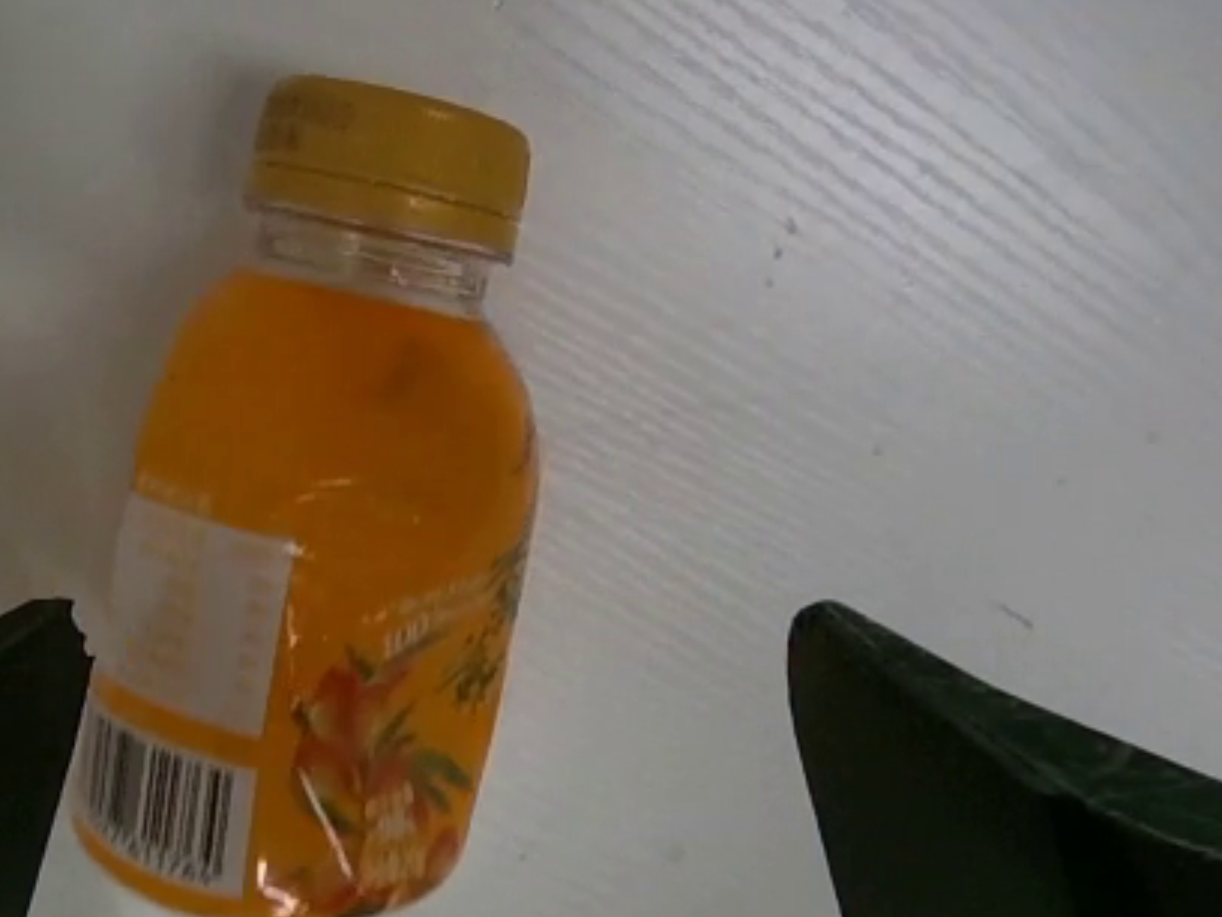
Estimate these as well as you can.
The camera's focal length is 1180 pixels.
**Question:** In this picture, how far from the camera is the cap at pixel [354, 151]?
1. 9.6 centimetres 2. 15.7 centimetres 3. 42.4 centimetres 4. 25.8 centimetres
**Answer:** 2

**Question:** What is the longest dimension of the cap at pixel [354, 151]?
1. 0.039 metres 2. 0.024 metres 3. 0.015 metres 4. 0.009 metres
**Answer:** 1

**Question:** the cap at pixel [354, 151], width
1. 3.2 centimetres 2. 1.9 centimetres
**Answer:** 2

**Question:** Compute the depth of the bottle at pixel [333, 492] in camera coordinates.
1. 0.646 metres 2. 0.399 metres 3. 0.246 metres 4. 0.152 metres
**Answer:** 4

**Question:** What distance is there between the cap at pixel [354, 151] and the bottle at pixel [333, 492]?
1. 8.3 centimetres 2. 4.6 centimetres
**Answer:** 2

